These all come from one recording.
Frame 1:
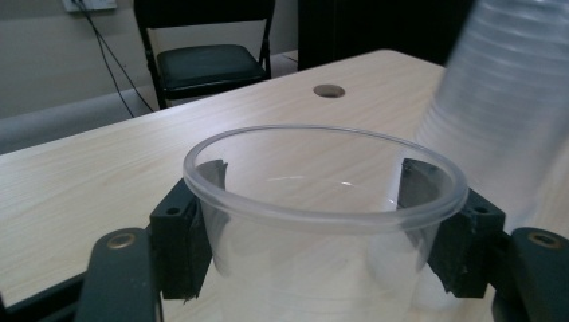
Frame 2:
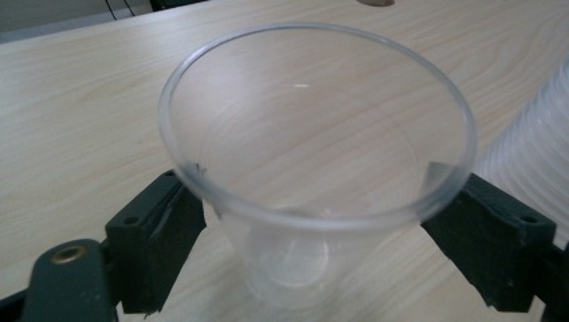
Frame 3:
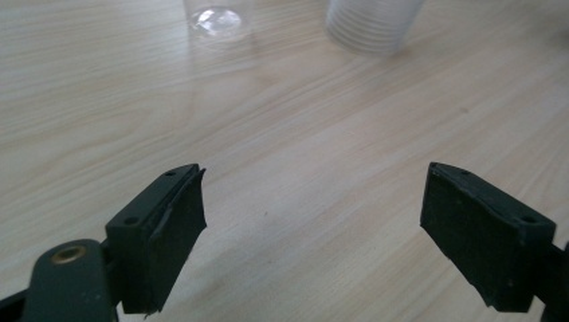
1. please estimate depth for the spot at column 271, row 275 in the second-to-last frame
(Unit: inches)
5.1 inches
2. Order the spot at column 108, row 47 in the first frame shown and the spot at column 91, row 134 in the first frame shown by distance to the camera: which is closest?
The spot at column 91, row 134 in the first frame shown
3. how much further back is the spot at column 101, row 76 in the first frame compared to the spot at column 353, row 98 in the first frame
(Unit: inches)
31.1 inches
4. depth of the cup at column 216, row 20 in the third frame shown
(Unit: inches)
9.1 inches
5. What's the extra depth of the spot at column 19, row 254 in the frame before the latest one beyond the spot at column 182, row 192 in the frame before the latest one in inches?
2.0 inches
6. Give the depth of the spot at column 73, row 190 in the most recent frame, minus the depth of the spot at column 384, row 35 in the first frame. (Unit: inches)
-41.2 inches
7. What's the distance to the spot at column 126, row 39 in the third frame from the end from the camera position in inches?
47.9 inches
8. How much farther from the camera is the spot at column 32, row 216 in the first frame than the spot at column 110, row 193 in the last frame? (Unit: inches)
3.9 inches
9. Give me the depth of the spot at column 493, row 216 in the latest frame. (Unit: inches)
2.7 inches
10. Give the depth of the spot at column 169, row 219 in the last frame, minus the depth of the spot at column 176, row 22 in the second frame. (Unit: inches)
-8.2 inches
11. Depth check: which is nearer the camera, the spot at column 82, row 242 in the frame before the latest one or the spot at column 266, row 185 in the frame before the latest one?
The spot at column 82, row 242 in the frame before the latest one
